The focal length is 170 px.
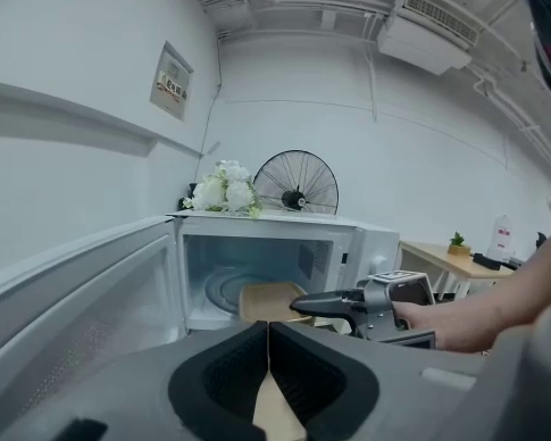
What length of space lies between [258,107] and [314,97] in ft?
1.97

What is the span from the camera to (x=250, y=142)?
173.9 centimetres

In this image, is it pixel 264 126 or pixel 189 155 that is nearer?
pixel 189 155

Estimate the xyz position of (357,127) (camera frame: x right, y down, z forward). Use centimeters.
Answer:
(87.2, -100.1, 166.3)

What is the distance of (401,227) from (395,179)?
0.56 meters

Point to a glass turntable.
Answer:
(220,289)

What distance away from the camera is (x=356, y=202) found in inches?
69.42

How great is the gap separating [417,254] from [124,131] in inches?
98.07

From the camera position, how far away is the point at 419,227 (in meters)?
1.73

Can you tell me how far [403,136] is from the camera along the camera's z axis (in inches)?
64.33

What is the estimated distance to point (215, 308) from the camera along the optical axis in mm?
335

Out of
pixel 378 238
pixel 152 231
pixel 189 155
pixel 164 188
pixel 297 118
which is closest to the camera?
pixel 152 231

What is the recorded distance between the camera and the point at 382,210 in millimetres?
1752

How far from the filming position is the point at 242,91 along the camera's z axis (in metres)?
1.67

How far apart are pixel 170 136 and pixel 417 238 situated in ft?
8.92

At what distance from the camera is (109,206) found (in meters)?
0.80

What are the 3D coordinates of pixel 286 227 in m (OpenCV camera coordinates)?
(0.020, 0.013, 0.301)

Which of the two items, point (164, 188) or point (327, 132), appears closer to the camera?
point (164, 188)
